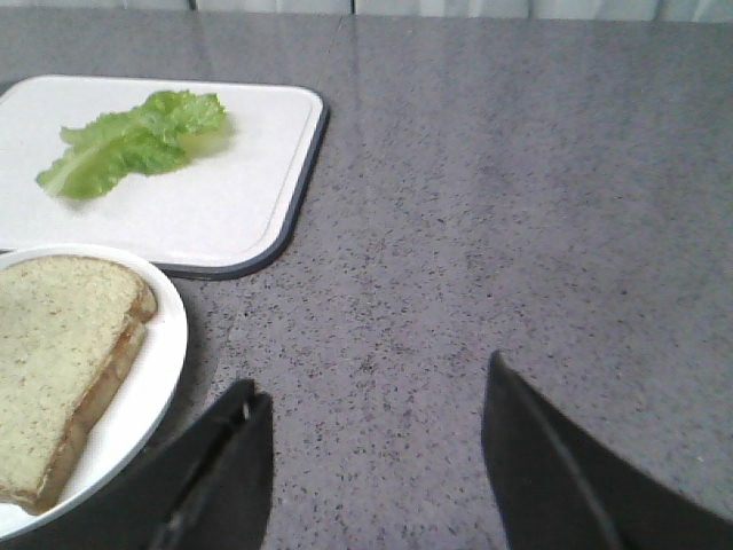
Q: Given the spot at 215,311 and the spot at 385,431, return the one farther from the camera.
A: the spot at 215,311
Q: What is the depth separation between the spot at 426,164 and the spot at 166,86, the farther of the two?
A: 80 millimetres
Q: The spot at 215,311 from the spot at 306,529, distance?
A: 144 millimetres
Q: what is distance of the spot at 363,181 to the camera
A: 438 millimetres
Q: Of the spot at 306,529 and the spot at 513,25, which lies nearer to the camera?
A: the spot at 306,529
